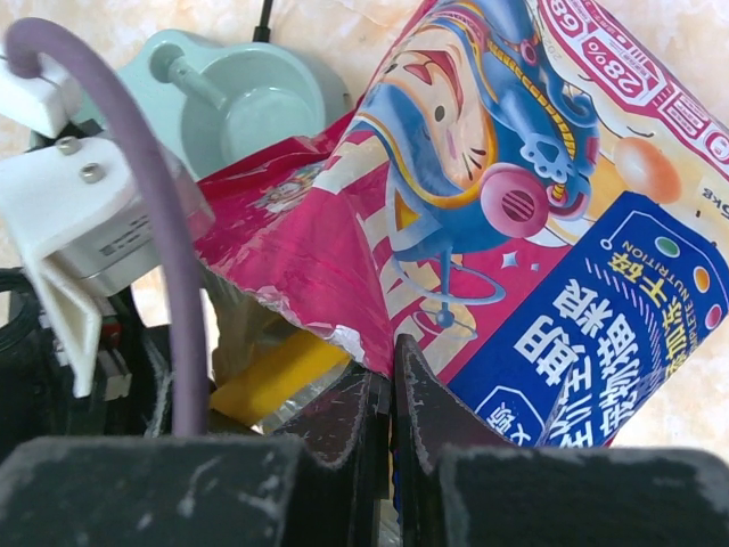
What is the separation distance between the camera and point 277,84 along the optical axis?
1.470ft

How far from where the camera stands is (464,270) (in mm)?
160

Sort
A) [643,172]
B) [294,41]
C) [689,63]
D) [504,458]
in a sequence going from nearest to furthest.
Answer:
[504,458] → [643,172] → [689,63] → [294,41]

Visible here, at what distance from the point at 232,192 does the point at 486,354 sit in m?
0.101

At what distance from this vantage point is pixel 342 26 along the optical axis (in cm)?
44.9

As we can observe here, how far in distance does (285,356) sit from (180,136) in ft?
0.884

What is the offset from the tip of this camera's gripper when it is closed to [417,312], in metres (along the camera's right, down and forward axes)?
(0.008, -0.010, 0.001)

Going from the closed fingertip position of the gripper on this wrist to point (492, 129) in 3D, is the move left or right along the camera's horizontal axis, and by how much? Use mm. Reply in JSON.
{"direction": "right", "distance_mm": 38}

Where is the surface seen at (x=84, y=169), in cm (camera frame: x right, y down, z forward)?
(-7.2, -2.7, 13.3)

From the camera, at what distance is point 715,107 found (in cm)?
36.8

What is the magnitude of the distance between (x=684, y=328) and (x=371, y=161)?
0.493 feet

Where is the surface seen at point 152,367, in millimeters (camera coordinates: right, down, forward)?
(-68, 30, 163)

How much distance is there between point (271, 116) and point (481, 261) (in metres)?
0.348

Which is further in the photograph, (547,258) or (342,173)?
(547,258)

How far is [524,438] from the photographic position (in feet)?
0.516

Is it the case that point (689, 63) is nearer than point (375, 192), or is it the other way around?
point (375, 192)

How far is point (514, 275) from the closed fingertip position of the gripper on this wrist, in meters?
0.052

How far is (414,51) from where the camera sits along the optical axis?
0.162 meters

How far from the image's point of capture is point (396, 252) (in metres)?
0.146

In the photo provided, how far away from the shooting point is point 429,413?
0.282ft

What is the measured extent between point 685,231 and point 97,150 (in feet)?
0.712

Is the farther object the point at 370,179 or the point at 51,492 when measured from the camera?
the point at 370,179

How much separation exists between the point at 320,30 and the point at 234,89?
0.096m

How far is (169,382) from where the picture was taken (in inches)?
6.24

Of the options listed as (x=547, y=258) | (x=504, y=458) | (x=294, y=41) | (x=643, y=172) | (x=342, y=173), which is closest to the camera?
(x=504, y=458)

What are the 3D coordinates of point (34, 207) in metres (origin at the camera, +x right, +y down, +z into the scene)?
(-0.082, -0.016, 0.130)

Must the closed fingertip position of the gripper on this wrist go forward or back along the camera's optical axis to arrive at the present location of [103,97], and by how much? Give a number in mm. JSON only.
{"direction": "back", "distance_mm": 39}
